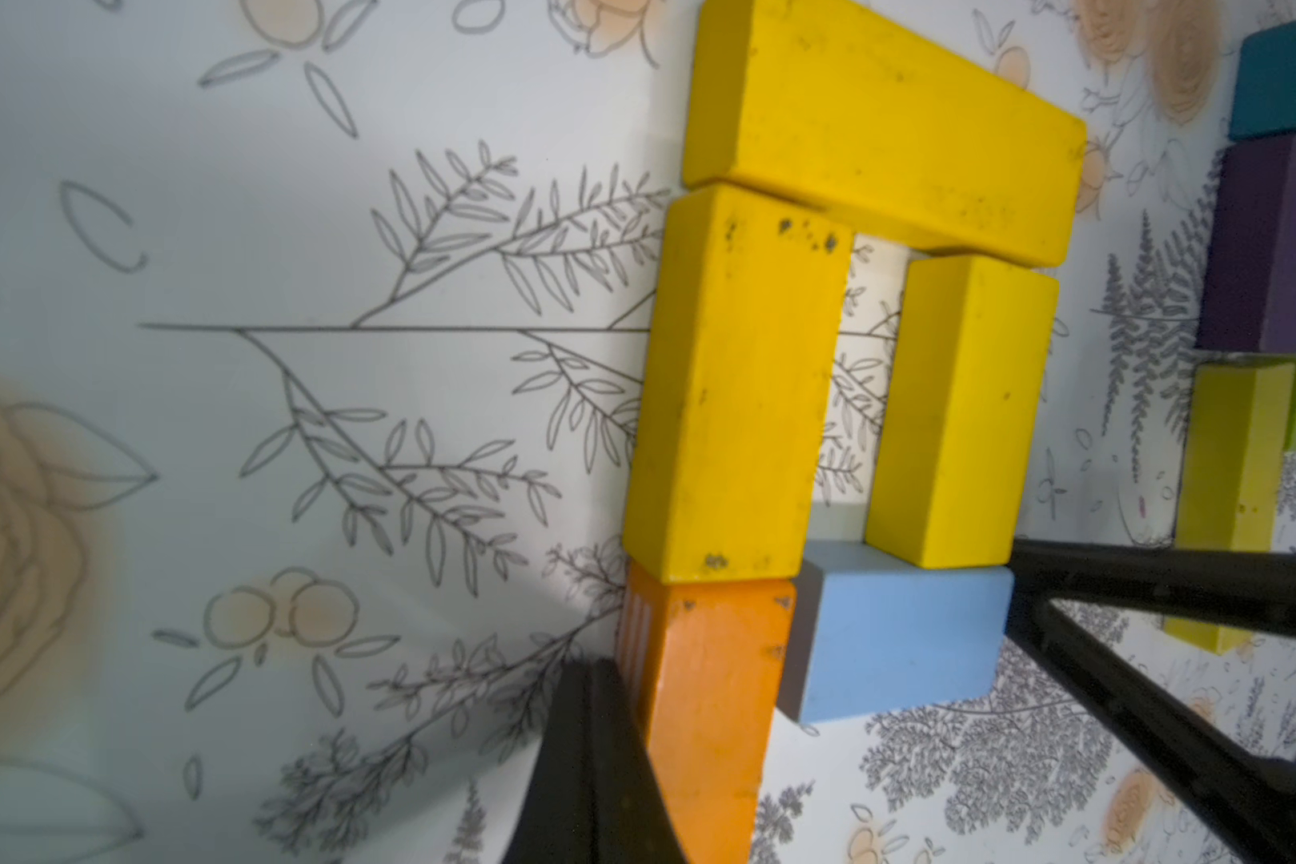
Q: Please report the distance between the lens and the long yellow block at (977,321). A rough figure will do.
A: 11cm
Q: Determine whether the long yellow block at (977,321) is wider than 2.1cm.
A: yes
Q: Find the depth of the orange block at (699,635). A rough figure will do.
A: 9cm
